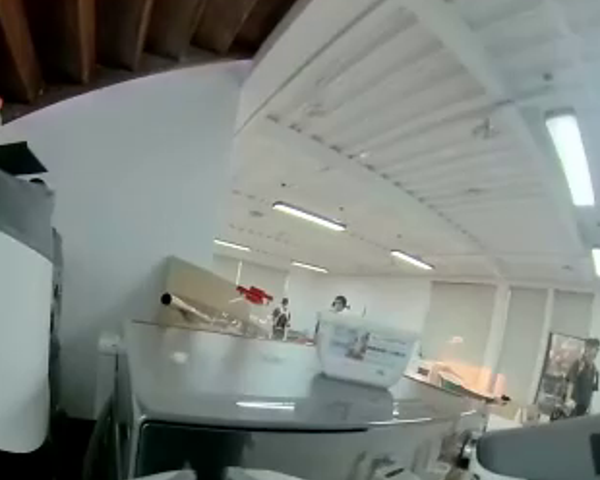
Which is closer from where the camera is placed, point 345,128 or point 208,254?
point 208,254

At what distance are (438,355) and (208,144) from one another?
5293 millimetres

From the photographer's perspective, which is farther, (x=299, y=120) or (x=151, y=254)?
(x=299, y=120)

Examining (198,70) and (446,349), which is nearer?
(198,70)

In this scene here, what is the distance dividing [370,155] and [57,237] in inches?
109.87

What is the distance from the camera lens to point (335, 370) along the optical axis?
0.426m

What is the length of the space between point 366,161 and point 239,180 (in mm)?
1532

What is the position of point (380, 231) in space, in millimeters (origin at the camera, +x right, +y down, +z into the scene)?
(1229, -154, 4751)

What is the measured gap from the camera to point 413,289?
565.3 centimetres

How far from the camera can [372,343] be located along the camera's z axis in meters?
0.435

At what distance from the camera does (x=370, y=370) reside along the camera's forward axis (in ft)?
1.405

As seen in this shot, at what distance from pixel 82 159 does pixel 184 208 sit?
59.6cm

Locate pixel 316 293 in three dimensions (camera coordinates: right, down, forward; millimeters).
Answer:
(308, 921, 5246)

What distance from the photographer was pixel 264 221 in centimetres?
453.2

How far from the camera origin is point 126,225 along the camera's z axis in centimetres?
134.8

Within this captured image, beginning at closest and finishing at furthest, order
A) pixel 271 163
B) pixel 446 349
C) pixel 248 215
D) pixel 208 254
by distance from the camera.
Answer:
pixel 208 254
pixel 271 163
pixel 248 215
pixel 446 349

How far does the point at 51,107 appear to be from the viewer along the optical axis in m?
1.129

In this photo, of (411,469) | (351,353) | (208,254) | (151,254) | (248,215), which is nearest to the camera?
(411,469)

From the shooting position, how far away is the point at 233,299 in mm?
1066

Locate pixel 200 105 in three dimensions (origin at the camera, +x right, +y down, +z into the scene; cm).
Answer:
(-53.0, -81.2, 167.2)

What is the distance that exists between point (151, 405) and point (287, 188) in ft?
12.256

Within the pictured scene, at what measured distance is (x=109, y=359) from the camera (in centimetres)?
85.3

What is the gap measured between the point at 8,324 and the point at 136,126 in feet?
4.849
